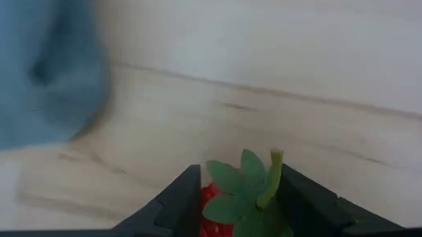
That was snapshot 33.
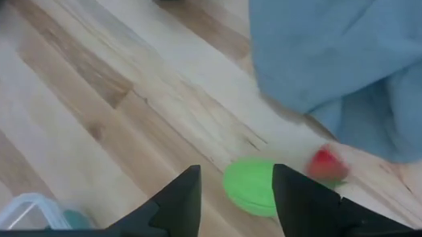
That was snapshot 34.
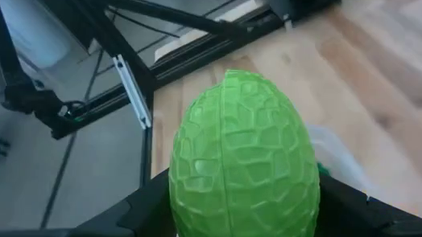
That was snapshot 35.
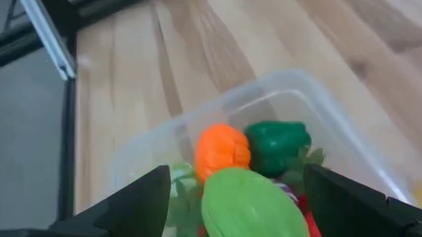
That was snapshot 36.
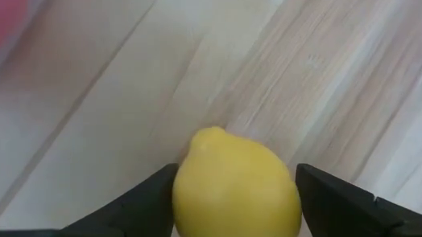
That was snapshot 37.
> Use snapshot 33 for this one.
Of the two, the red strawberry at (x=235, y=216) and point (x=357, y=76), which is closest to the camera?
red strawberry at (x=235, y=216)
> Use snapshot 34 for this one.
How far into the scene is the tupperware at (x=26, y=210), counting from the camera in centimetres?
25.9
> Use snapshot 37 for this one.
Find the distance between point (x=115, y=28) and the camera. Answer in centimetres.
10.5
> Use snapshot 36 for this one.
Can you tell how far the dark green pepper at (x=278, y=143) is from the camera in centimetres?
19.3
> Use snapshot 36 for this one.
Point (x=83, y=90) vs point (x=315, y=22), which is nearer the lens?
point (x=315, y=22)
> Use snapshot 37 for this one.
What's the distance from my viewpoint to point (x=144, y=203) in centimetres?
7.0
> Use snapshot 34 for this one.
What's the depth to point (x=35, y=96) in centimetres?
35.3
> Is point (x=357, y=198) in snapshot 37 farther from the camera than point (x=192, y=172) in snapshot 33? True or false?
False.
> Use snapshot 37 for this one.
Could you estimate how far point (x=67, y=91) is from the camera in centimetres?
10.2
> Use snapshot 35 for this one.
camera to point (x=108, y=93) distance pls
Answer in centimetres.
63.1
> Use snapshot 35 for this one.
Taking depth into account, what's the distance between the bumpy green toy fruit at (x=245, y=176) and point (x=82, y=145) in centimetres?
237.9
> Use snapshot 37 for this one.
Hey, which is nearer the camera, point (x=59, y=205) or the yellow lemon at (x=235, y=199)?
yellow lemon at (x=235, y=199)
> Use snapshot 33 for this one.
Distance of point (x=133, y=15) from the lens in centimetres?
11.9
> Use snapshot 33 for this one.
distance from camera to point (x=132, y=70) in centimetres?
12.0
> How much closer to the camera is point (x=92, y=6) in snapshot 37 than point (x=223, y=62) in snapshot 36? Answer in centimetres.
21.4
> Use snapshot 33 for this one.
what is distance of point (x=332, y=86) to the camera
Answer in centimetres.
11.1
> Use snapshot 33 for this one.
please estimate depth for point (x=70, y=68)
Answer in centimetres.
9.9
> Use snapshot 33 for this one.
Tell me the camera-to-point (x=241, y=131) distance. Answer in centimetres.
11.5
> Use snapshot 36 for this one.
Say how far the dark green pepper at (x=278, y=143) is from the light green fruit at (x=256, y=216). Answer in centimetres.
7.4
